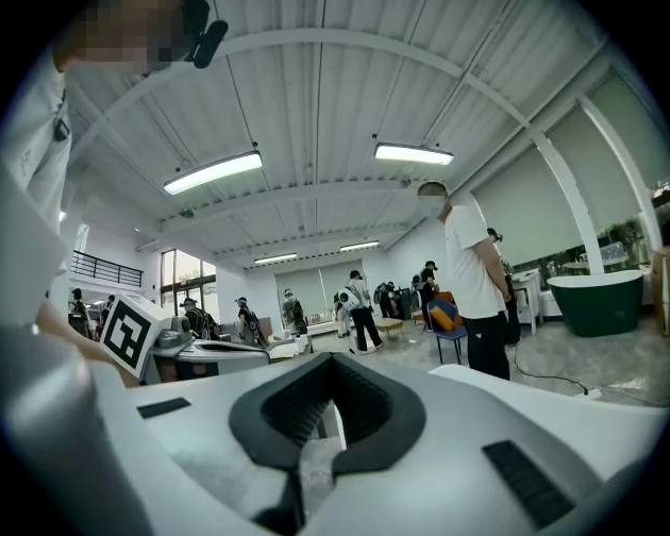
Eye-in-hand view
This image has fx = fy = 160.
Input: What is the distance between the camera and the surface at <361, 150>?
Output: 178 cm
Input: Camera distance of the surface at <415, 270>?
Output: 434 cm
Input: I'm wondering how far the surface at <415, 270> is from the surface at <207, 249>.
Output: 545 cm
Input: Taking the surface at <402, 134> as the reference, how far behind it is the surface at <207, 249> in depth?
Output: 164 cm
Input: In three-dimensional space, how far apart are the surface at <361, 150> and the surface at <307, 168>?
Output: 73 cm
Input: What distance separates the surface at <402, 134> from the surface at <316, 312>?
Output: 424 cm
